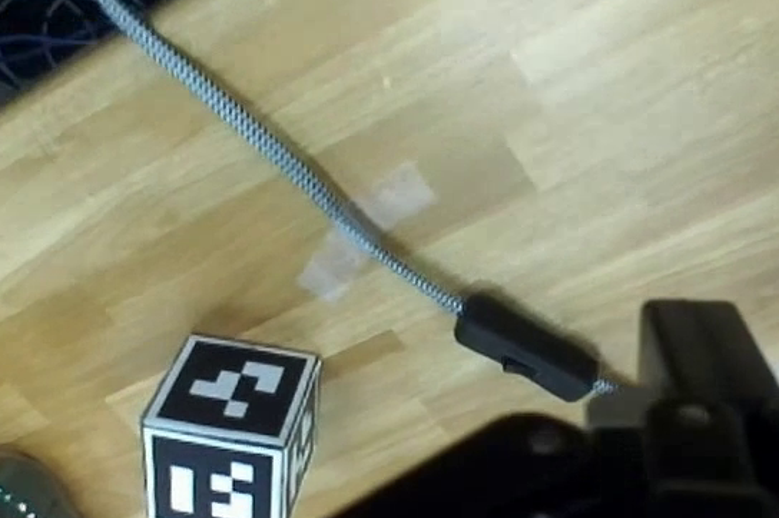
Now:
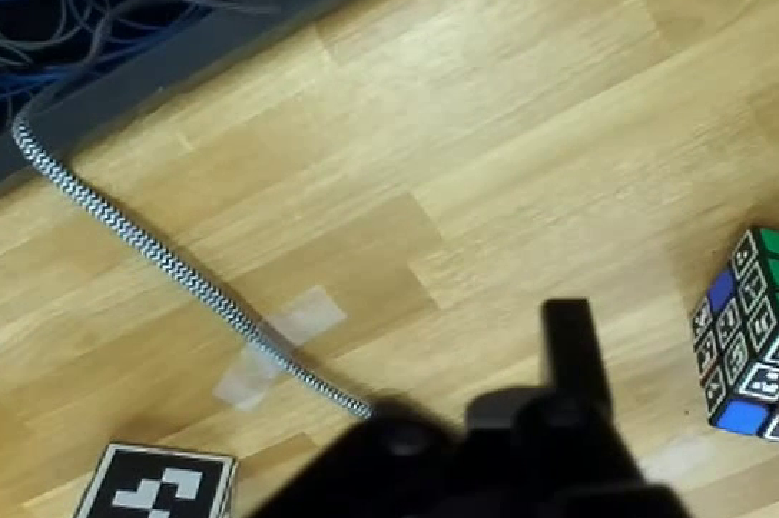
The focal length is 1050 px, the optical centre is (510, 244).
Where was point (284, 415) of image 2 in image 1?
[370, 309]
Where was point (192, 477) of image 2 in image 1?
[273, 371]
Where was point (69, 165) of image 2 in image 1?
[148, 19]
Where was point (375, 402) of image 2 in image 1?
[468, 296]
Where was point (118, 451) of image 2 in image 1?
[198, 343]
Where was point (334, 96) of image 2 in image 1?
out of view
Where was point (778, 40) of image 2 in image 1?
out of view
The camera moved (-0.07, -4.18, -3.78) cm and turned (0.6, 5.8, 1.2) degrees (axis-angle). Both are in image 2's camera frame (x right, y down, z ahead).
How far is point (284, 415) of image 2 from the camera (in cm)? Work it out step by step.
Match in image 1: (370, 309)
Lens distortion: small
Without the rotation = (370, 309) rotated by (-0.6, -5.8, -1.2) degrees = (261, 325)
Shift in y = 325 - 415 = -90 px
Pixels from centre = 325 - 244 = 81 px
Depth = (focal length × move down - pixels from centre × move ahead) / shift = (1050 × (-4.18) - 81 × (-3.78)) / (-90) = (-4389 - (-306.18)) / (-90) = -4082.82 / (-90) = 45.4 cm
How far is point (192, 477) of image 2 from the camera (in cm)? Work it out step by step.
Match in image 1: (273, 371)
Lens distortion: small
Without the rotation = (273, 371) rotated by (-0.6, -5.8, -1.2) degrees = (161, 392)
Shift in y = 392 - 477 = -85 px
Pixels from centre = 392 - 244 = 148 px
Depth = (focal length × move down - pixels from centre × move ahead) / shift = (1050 × (-4.18) - 148 × (-3.78)) / (-85) = (-4389 - (-559.44)) / (-85) = -3829.56 / (-85) = 45.1 cm
